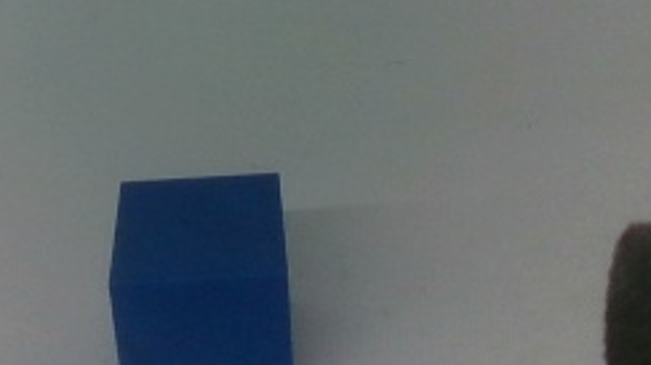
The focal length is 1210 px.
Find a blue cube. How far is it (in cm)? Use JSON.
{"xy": [196, 251], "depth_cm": 34.7}
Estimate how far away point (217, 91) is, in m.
0.53
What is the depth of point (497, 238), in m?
0.42
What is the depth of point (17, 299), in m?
0.41
